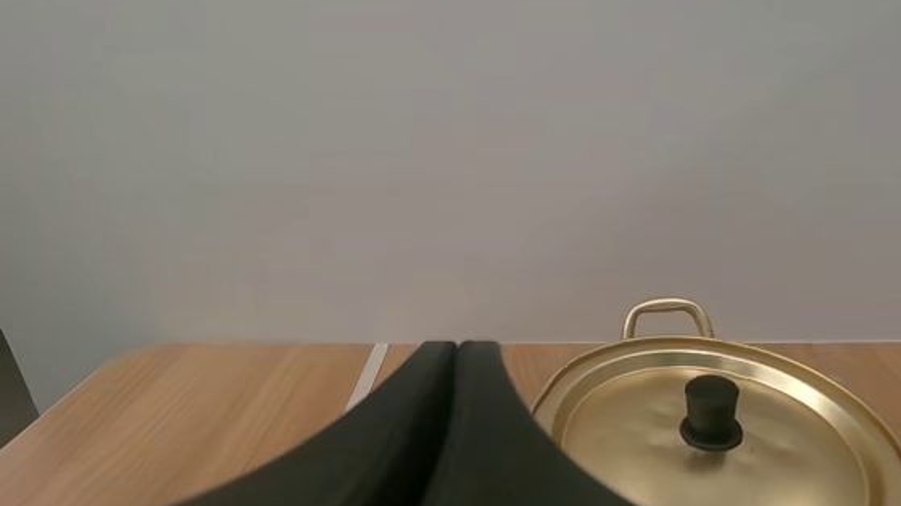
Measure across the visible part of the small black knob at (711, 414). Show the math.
Real size ≈ 3.2 cm
Edge pixels: (711, 376), (711, 450)
Apparent size = 450 − 376 = 74 px
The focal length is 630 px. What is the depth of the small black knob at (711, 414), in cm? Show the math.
Distance from the camera = focal length × real size ÷ apparent size = 630 × 3.2 ÷ 74 = 27.2 cm
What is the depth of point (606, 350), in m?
0.356
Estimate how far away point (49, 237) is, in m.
0.495
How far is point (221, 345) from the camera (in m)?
0.518
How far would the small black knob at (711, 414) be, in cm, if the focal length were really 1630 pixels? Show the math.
Distance from the camera = focal length × real size ÷ apparent size = 1630 × 3.2 ÷ 74 = 70.5 cm
